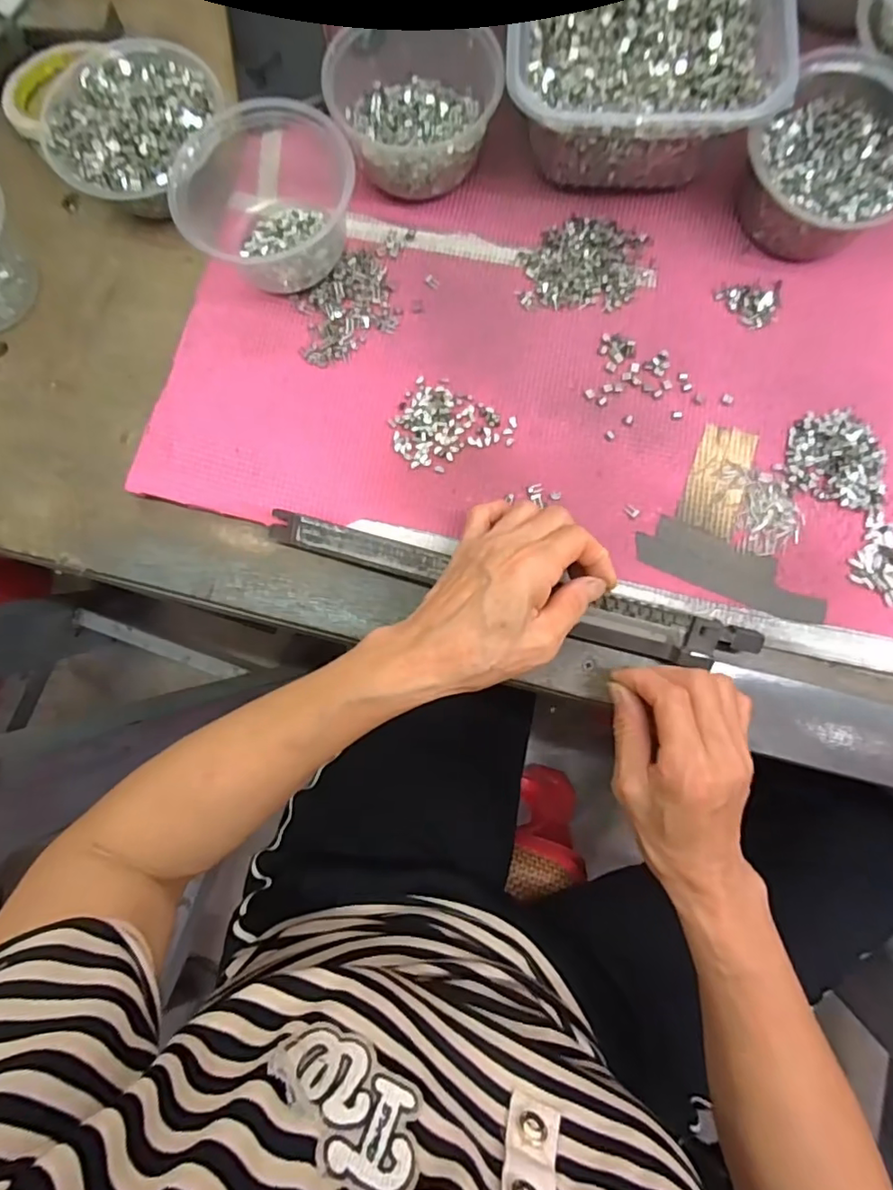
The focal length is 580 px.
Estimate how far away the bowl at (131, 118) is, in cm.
40.5
